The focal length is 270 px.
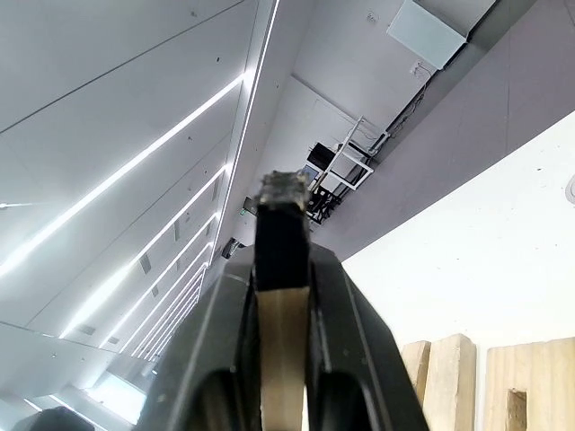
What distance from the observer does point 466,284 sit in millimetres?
307

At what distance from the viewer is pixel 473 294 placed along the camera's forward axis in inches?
11.39

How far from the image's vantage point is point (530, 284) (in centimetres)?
23.9

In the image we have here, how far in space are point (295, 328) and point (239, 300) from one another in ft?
0.056

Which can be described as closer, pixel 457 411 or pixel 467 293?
pixel 457 411

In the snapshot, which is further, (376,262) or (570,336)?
(376,262)

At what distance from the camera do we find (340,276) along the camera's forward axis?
0.075 m

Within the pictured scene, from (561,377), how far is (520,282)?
11.2 centimetres

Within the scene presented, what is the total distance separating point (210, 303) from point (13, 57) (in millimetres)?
2359

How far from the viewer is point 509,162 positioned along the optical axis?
0.368 meters

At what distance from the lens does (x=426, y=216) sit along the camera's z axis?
19.61 inches

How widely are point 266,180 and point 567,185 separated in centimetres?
33.9

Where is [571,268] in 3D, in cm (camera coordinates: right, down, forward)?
(22.7, 2.9, 21.4)

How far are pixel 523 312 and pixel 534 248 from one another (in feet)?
0.230

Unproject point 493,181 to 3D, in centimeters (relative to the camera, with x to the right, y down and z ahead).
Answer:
(28.6, -6.9, 37.7)

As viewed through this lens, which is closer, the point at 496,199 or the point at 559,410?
the point at 559,410

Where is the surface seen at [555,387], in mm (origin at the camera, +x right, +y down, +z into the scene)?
(160, 93, 158)

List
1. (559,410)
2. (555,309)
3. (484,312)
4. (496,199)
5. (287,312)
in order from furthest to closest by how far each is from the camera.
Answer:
(496,199)
(484,312)
(555,309)
(559,410)
(287,312)

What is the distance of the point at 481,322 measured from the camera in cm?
25.9

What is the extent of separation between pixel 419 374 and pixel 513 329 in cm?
9.5

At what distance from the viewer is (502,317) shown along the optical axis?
0.242 m

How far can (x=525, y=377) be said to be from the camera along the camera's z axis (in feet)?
0.584

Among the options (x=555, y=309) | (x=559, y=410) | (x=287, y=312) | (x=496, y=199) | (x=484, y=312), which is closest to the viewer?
(x=287, y=312)
